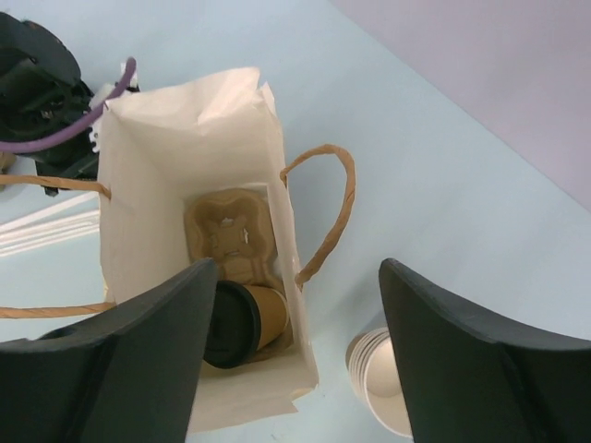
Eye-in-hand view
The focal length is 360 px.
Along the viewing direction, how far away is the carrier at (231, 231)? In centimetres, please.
46.9 centimetres.
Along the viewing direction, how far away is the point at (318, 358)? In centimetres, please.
46.9 centimetres.
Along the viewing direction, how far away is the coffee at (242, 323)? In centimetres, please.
34.7 centimetres.
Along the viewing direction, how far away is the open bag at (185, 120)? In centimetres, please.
27.7 centimetres.
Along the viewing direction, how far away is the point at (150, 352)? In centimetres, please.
8.7 centimetres.
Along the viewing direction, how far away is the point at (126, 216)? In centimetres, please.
25.6 centimetres.
